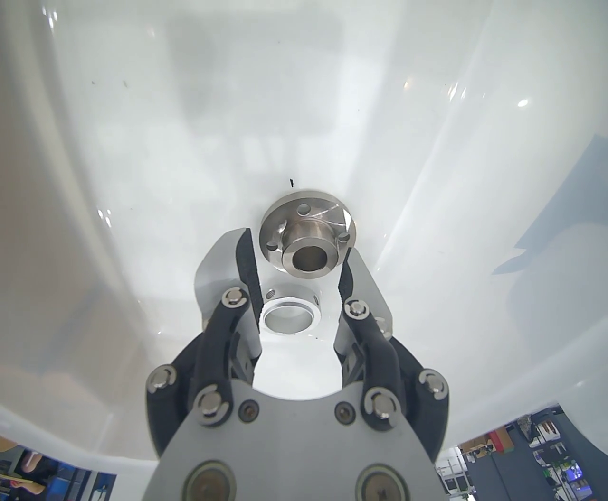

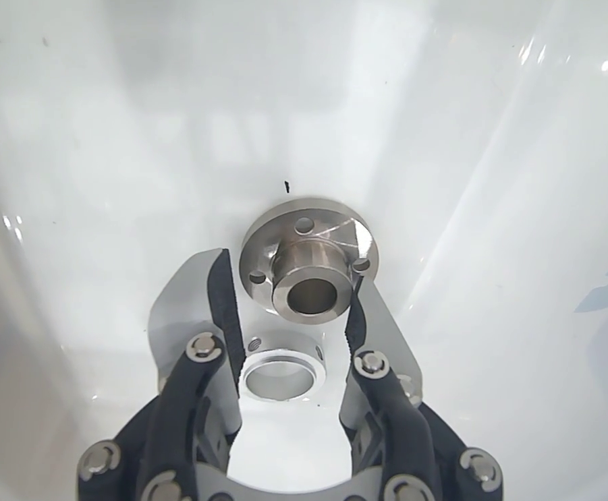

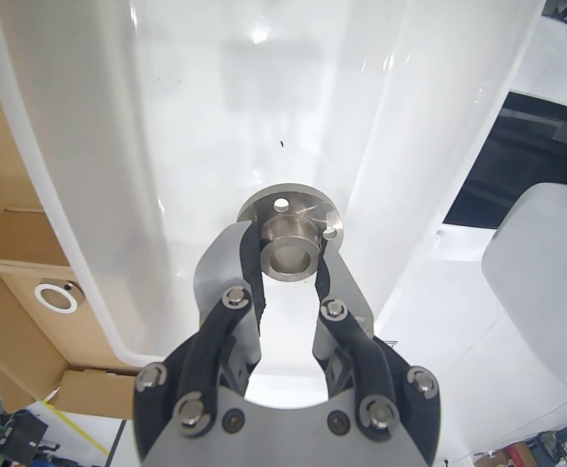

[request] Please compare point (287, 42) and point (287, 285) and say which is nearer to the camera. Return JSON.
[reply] {"estimate": "point (287, 42)"}
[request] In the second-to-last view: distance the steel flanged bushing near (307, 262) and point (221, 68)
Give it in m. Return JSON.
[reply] {"estimate_m": 0.066}
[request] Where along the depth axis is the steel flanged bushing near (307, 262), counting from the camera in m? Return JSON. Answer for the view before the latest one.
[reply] {"estimate_m": 0.115}
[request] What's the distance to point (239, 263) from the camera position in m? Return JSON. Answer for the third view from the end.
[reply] {"estimate_m": 0.100}
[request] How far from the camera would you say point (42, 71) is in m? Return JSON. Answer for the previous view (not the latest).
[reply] {"estimate_m": 0.094}
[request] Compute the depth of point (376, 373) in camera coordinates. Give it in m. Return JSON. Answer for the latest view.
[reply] {"estimate_m": 0.066}
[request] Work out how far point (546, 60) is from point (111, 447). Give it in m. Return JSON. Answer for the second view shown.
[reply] {"estimate_m": 0.165}
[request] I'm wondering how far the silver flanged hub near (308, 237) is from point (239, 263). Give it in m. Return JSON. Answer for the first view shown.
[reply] {"estimate_m": 0.037}
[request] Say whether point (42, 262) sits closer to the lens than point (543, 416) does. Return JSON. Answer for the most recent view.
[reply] {"estimate": true}
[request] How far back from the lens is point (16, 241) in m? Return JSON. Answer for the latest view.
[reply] {"estimate_m": 0.194}
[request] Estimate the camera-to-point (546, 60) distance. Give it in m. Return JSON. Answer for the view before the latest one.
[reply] {"estimate_m": 0.106}
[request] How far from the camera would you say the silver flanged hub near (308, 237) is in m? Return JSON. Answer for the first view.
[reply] {"estimate_m": 0.116}
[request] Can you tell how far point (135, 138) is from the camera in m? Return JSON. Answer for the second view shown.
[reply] {"estimate_m": 0.107}
